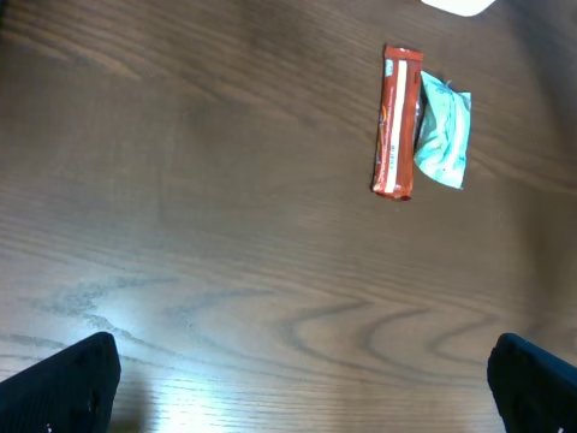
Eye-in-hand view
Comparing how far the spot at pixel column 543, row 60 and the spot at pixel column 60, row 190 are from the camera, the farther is the spot at pixel column 543, row 60.
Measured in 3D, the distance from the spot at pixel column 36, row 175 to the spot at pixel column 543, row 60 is 62.7 cm.
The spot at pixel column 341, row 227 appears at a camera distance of 43.8 cm.
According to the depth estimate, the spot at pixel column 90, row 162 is 36.5 cm from the camera.
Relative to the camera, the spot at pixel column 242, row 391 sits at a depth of 40.7 cm.
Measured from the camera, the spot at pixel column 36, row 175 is 35.2 cm away.
